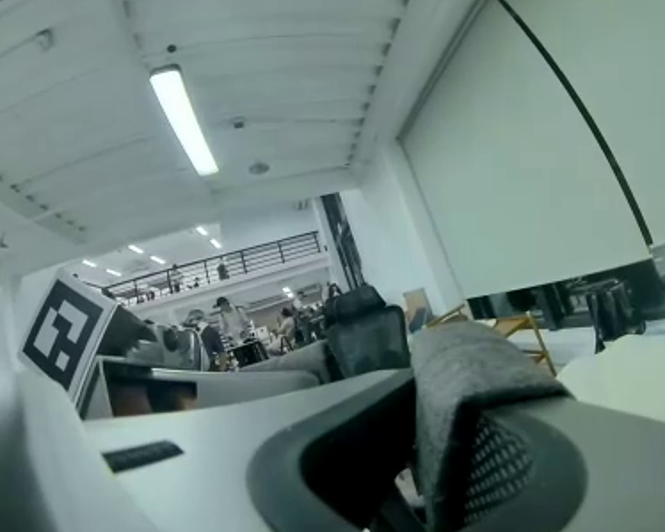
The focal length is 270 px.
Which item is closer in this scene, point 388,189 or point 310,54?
point 310,54

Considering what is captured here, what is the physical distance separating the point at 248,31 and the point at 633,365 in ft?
8.928

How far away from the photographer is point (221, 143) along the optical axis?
250.1 centimetres

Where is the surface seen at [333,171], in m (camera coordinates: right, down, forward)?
(-0.027, -1.260, 3.560)

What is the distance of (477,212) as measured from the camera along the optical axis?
1754 millimetres

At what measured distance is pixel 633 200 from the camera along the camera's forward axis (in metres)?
0.652

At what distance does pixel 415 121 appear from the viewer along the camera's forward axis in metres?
2.209

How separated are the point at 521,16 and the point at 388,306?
6.353 feet

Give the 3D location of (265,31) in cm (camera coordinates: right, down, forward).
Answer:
(-55.4, -150.3, 146.9)

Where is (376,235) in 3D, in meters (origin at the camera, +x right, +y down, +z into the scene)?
(0.563, -0.398, 3.535)

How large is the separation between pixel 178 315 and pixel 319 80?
4.901 meters

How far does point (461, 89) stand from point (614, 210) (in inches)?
52.40

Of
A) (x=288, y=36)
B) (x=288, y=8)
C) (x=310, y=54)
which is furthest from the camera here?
(x=310, y=54)

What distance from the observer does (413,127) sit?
2.256 m

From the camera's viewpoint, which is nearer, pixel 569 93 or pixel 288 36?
pixel 569 93

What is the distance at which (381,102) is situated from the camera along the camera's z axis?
7.261 feet

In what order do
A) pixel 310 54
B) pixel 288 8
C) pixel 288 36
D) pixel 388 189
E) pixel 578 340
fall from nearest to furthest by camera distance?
1. pixel 578 340
2. pixel 288 8
3. pixel 288 36
4. pixel 310 54
5. pixel 388 189

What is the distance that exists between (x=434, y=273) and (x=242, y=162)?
2.342m

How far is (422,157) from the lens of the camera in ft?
7.450

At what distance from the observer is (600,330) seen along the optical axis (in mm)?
898

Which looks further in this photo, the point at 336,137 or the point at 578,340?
the point at 336,137

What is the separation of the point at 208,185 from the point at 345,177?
1.713m

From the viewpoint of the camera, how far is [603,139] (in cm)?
70.5
